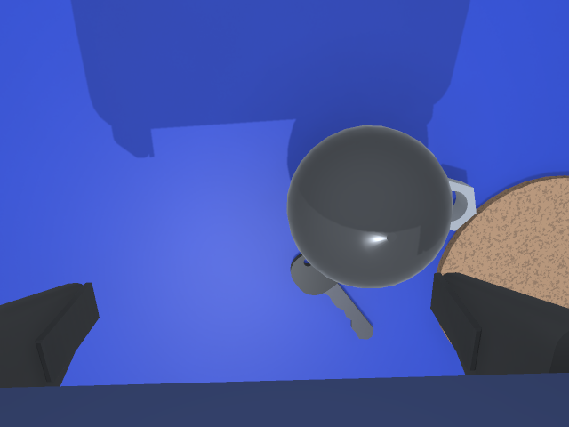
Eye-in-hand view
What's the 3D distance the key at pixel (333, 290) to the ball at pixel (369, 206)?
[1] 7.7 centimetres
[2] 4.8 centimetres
1
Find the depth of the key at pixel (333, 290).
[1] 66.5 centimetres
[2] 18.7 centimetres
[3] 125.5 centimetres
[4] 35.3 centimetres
2
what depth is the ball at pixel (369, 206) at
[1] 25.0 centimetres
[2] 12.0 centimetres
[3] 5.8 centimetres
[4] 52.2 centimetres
2
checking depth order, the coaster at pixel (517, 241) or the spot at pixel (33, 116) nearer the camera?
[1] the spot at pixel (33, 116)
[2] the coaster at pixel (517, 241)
1
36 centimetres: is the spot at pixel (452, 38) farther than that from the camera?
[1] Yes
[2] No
2
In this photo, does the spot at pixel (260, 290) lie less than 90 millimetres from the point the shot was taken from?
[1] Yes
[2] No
2
